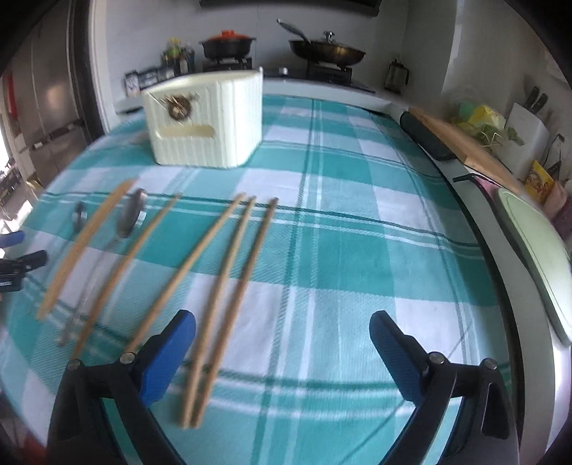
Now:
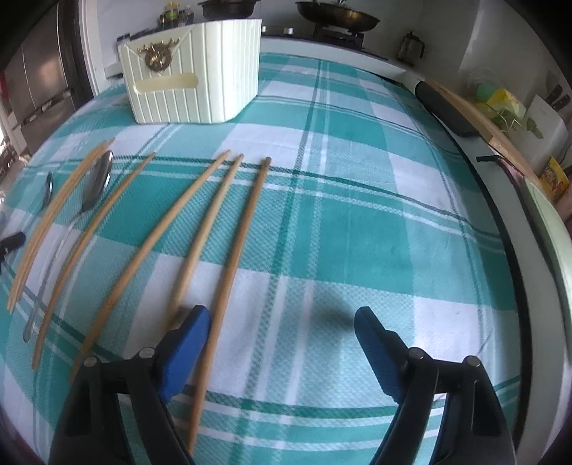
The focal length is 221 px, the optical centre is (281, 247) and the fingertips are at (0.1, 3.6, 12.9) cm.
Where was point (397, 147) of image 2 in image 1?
[381, 180]
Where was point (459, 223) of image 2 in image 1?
[436, 238]
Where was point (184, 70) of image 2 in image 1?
[203, 122]
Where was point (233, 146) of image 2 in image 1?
[246, 189]
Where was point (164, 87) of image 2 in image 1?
[184, 135]
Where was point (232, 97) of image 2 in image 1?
[243, 145]
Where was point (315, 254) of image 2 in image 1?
[315, 270]
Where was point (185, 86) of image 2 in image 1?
[203, 135]
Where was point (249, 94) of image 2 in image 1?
[255, 140]
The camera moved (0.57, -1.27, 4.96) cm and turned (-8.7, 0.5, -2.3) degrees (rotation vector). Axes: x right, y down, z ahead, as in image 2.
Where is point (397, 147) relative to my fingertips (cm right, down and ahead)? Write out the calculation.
Match in image 1: (381, 180)
Lens distortion: too large to triangulate
Estimated depth ≈ 22.8 cm
Right of the camera ≈ 14.5 cm
Down from the camera ≈ -12.5 cm
Offset = (right, down, depth) − fingertips = (14.5, -12.5, 22.8) − (0.1, 3.6, 12.9) = (14.4, -16.1, 9.9) cm
Would the fingertips close on that exact spot? no
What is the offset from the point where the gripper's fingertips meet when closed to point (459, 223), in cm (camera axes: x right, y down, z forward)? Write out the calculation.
Match in image 1: (436, 238)
Lens distortion: too large to triangulate
Estimated depth ≈ 17.5 cm
Right of the camera ≈ 18.8 cm
Down from the camera ≈ -2.6 cm
Offset = (right, down, depth) − fingertips = (18.8, -2.6, 17.5) − (0.1, 3.6, 12.9) = (18.7, -6.2, 4.6) cm
Would the fingertips close on that exact spot? no
